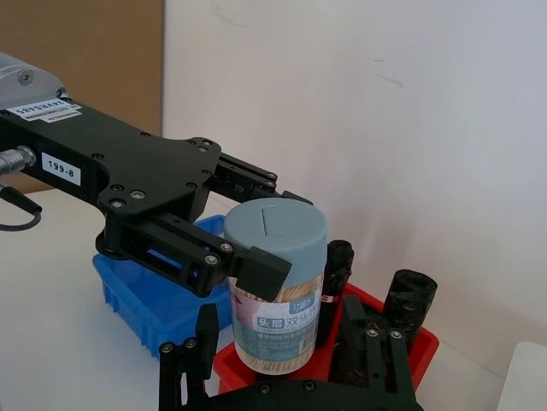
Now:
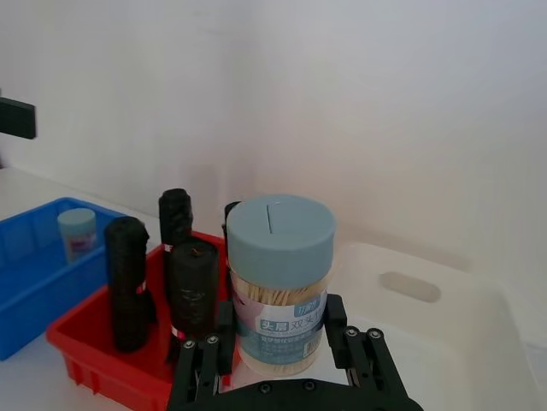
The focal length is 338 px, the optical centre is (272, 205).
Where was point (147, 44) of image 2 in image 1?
[326, 85]
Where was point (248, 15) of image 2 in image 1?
[447, 73]
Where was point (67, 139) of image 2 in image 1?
hidden
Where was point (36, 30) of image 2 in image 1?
[223, 60]
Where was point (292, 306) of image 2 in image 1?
moved
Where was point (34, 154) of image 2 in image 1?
hidden
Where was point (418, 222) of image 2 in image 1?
out of view
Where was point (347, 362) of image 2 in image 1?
on the gripper
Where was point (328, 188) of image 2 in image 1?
[500, 268]
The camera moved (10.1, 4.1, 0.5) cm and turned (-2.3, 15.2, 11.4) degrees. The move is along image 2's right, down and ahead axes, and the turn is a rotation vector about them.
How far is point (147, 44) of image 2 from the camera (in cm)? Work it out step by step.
In image 1: (326, 85)
Lens distortion: small
With the camera's turn undone = (326, 85) rotated by (2.3, -15.2, -11.4) degrees = (210, 70)
Shift in x = 210 − 147 = 63 px
Pixels from centre = 210 − 272 = -62 px
Depth = (focal length × move right − pixels from centre × move ahead) / shift = (338 × 10.1 − (-62) × 0.5) / 63 = (3413.8 − (-31)) / 63 = 3444.8 / 63 = 54.7 cm
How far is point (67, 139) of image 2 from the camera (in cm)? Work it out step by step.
In image 1: hidden, so can't triangulate
Depth ≈ 69.4 cm
